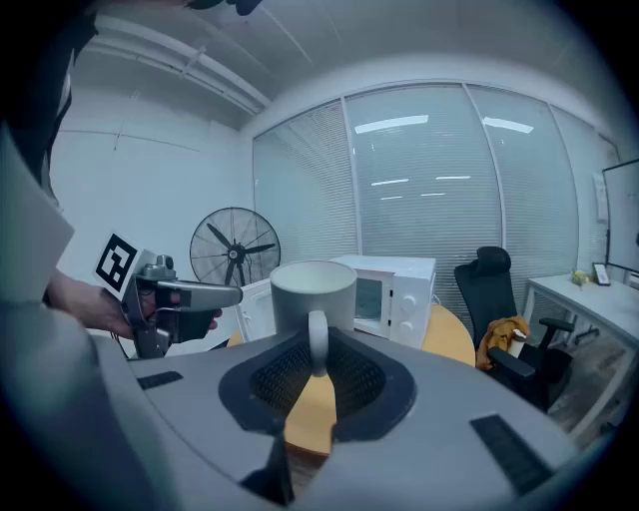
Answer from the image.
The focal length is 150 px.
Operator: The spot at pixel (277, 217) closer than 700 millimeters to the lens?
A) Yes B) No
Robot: B
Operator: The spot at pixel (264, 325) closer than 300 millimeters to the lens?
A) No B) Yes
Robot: A
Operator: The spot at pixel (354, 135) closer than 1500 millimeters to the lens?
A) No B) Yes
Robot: B
